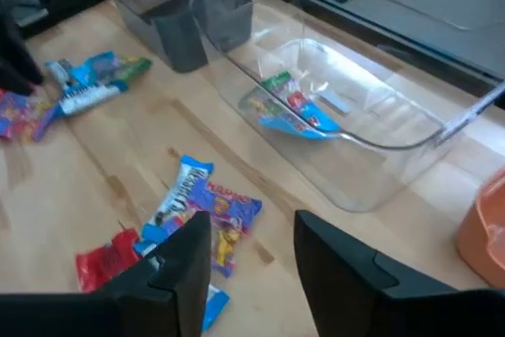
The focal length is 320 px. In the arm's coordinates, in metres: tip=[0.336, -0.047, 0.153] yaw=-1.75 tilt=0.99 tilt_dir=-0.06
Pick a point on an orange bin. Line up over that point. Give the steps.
Orange bin: pixel (503, 231)
Where the gripper would land: (283, 322)
Offset right in the picture ≈ 0.174 m
Offset up in the picture ≈ 0.058 m
Picture right, in the arm's axes = (cos(yaw), sin(yaw)) = (cos(-1.75), sin(-1.75)) = (-0.178, -0.984)
Picture up, in the arm's axes = (-sin(yaw), cos(yaw)) = (0.984, -0.178)
Move = offset right * picture right + offset up * picture up = 0.174 * (-0.178, -0.984) + 0.058 * (0.984, -0.178) = (0.026, -0.182) m
Goal = tip + move = (0.336, -0.047) + (0.026, -0.182) = (0.362, -0.229) m
Distance to move = sqrt(0.026^2 + (-0.182)^2) = 0.184 m
Lined up already (within 0.02 m)? 0.184 >= 0.02, so no
